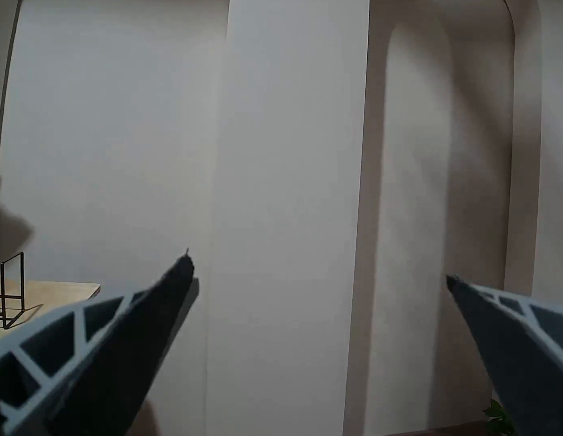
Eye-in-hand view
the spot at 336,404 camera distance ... 1.41 m
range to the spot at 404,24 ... 1.52 m
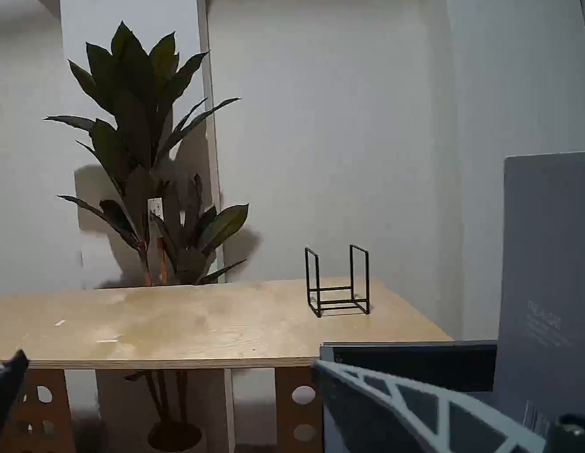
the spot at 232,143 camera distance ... 1.61 m
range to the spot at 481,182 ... 1.47 m
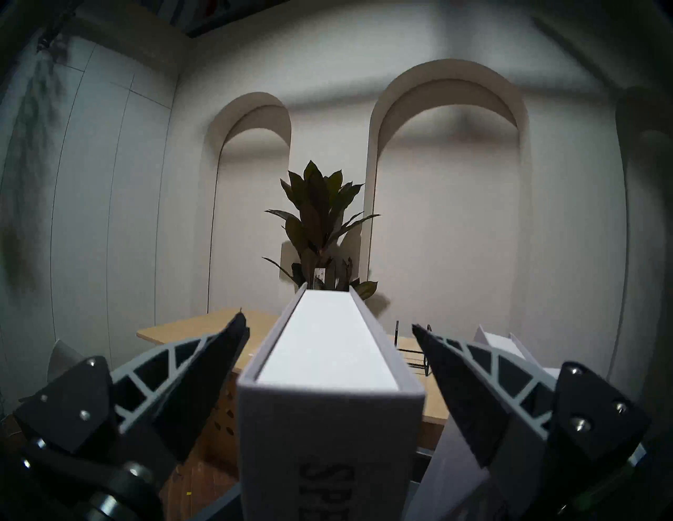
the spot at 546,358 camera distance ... 1.02 m
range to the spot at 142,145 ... 1.73 m
